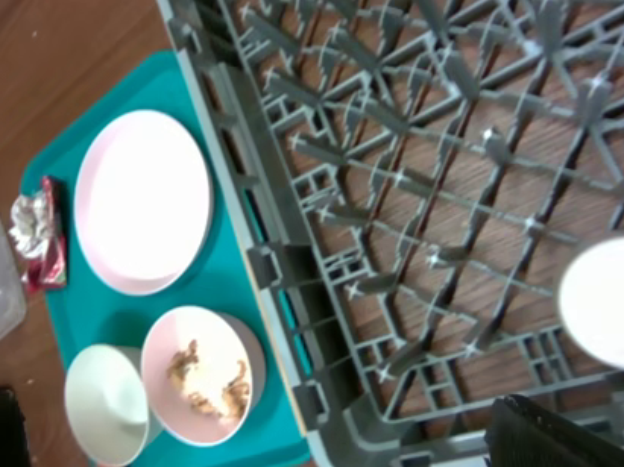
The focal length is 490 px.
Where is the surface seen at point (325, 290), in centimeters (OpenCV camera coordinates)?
(1.0, 4.6, 40.2)

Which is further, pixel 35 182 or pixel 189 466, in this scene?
pixel 35 182

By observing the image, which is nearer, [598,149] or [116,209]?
[598,149]

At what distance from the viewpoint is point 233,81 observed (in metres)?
0.40

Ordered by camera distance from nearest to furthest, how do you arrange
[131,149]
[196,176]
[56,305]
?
[196,176] < [131,149] < [56,305]

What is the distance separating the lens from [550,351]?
33.3 centimetres

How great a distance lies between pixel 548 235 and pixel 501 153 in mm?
61

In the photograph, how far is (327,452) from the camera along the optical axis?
1.007 ft

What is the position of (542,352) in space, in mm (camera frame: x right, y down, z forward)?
(147, 77, 332)

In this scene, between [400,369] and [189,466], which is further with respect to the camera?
[189,466]

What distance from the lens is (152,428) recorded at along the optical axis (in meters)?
0.45

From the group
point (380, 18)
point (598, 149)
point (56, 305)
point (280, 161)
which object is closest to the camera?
point (598, 149)

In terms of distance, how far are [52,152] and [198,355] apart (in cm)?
31.4

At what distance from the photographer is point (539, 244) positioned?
339 mm

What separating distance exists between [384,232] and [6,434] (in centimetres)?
32.8

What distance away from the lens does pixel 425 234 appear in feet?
1.24

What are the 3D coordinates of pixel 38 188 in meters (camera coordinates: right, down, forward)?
(-0.342, -0.056, 0.582)

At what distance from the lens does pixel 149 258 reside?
1.628 feet

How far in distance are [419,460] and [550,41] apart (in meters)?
0.27

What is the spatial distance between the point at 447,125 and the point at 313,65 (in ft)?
0.41

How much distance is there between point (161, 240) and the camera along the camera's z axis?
1.606 feet

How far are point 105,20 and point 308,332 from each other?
43.6 centimetres

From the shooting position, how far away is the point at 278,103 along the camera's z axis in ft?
1.38
